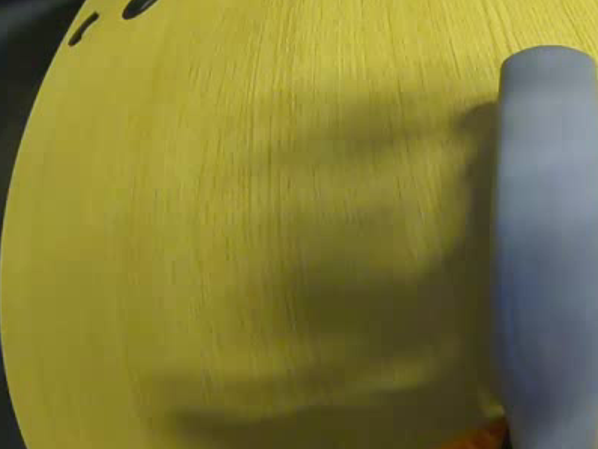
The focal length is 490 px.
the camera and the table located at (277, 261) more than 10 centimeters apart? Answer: yes
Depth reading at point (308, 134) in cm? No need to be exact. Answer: 21 centimeters
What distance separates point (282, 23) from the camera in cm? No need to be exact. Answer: 24 centimeters
